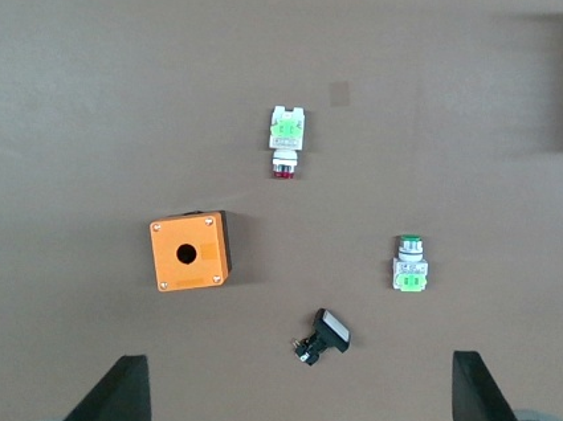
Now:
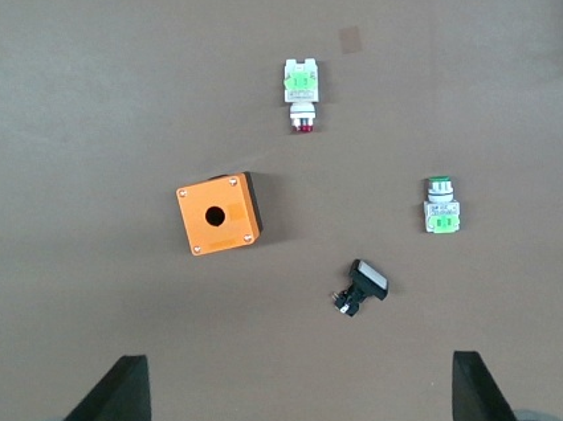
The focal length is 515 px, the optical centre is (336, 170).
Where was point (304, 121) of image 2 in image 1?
[285, 167]
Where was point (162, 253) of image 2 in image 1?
[125, 283]
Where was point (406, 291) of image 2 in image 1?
[366, 345]
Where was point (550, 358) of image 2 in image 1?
out of view
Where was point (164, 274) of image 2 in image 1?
[125, 305]
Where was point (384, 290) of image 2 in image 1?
[346, 342]
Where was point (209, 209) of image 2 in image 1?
[182, 247]
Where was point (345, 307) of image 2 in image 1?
[305, 356]
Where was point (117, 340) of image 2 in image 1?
[66, 369]
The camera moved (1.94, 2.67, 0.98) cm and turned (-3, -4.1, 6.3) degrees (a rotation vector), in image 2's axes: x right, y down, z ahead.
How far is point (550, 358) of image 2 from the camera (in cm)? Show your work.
Same point in image 1: out of view, so can't triangulate
Depth by eye ≈ 62.7 cm
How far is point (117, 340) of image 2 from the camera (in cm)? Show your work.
Same point in image 1: (66, 369)
Lens distortion: small
Corrected for the turn = (66, 369) rotated by (3, 4.1, -6.3) degrees = (136, 358)
Parallax in x = 136 - 117 = 19 px
Pixels from centre = 136 - 336 = -200 px
Depth = (focal length × move right - pixels from centre × move ahead) / parallax = (515 × 1.94 - (-200) × 0.98) / 19 = (999.1 - (-196)) / 19 = 1195.1 / 19 = 62.9 cm
